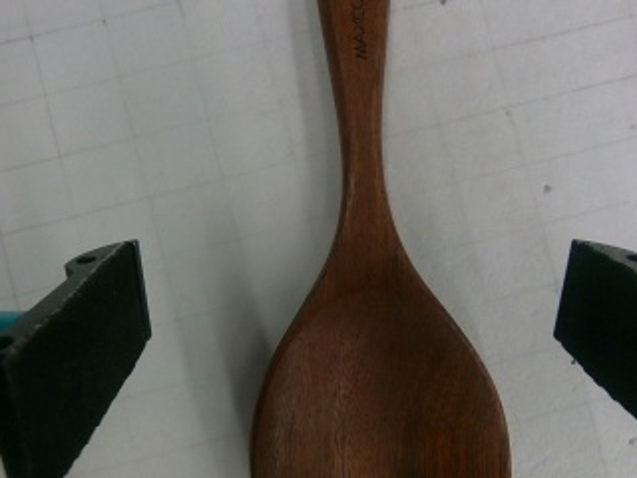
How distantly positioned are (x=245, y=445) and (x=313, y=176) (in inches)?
3.41

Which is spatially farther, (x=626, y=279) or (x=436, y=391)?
(x=436, y=391)

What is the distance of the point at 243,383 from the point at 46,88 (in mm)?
112

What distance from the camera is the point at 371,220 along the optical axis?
4.85 inches

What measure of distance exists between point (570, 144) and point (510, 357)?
0.071m

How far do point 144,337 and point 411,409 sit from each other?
0.247ft

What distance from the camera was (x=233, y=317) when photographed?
0.441 ft

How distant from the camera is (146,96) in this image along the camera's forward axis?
0.134 metres

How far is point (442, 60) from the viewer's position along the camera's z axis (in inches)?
5.50

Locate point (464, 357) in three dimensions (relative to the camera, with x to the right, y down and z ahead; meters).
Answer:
(0.041, 0.033, 0.123)

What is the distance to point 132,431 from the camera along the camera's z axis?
5.20 inches

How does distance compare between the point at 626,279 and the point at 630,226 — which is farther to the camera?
the point at 630,226

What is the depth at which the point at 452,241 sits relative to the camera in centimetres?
13.9

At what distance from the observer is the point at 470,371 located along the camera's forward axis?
123 millimetres

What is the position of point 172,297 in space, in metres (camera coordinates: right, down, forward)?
(-0.046, 0.018, 0.134)

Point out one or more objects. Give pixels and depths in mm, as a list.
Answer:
- wooden spoon (375, 329): 122 mm

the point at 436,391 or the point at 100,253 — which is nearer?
the point at 100,253

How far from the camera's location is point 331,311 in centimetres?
12.1
